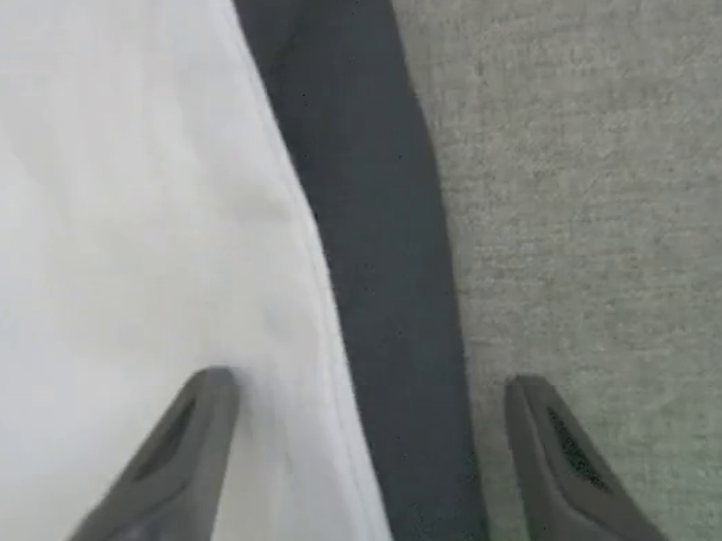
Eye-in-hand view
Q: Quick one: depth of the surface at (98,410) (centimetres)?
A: 12.3 centimetres
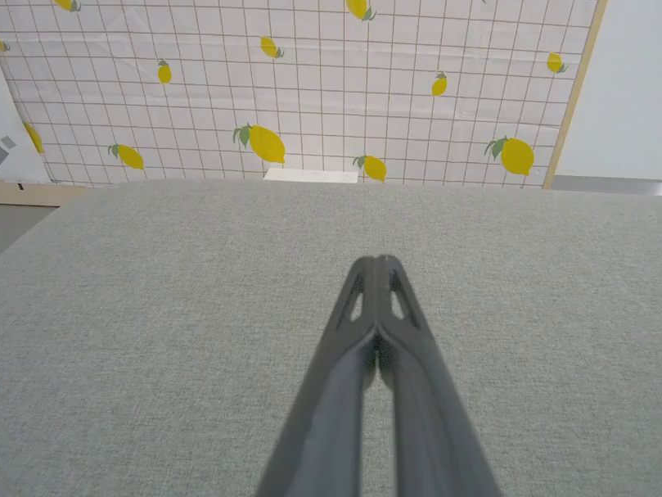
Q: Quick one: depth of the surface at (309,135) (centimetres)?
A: 93.9 centimetres
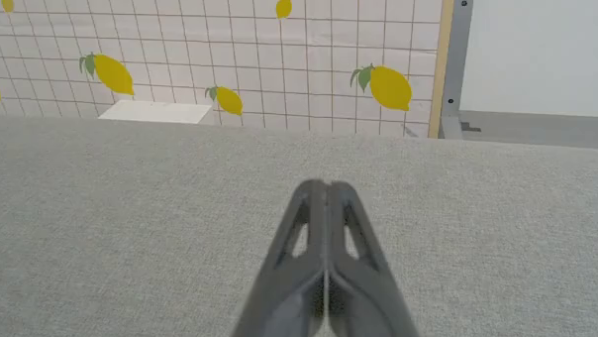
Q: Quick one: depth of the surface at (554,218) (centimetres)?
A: 33.6 centimetres
